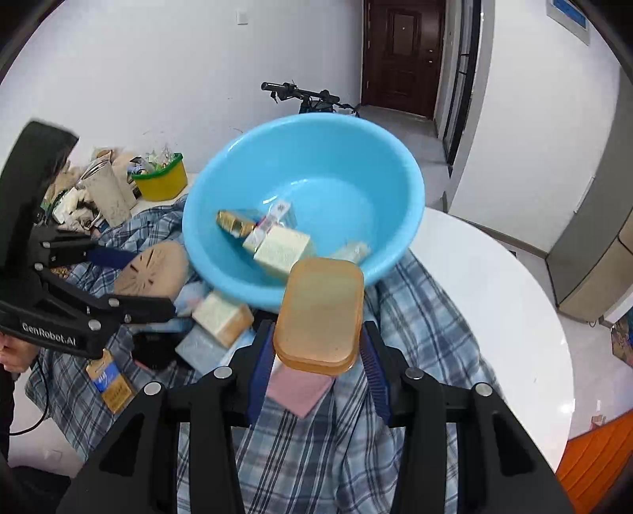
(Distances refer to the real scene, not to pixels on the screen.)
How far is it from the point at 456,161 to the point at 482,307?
4.954 ft

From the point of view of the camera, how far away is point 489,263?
366 millimetres

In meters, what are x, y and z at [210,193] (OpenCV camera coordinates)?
(-0.152, -0.103, 0.318)

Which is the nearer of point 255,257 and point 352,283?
point 352,283

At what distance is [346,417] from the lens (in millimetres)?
213

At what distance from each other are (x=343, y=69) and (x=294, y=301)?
3.182 m

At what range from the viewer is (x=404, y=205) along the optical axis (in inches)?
9.90

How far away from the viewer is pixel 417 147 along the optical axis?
230.4 cm

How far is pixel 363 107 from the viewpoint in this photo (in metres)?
3.295

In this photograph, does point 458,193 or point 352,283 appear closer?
point 352,283

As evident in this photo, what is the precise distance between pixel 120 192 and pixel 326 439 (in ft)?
2.089

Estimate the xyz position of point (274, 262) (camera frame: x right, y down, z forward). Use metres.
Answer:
(-0.050, -0.002, 0.297)

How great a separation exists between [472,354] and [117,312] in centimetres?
35.0

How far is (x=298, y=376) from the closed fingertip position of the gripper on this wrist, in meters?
0.119

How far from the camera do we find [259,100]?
1.189m

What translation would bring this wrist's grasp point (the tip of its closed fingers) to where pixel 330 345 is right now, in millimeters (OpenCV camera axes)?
(6, 0, -25)

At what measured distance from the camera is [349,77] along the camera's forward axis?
8.139 ft

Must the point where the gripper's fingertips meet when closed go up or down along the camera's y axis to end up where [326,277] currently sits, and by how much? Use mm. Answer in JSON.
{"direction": "up", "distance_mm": 30}

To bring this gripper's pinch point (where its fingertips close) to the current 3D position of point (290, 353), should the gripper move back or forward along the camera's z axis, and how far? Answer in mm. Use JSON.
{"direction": "back", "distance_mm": 25}

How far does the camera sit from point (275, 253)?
303 mm

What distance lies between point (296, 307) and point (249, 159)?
323mm

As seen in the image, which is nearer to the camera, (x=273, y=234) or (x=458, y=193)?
(x=273, y=234)

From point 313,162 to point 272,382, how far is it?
1.115ft

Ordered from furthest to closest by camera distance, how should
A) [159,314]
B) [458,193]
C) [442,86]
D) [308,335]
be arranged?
[442,86], [458,193], [159,314], [308,335]

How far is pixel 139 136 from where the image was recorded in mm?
618

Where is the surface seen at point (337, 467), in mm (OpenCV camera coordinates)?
(23, 209, 185)

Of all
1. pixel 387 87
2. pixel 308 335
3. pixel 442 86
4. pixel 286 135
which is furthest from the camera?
pixel 387 87
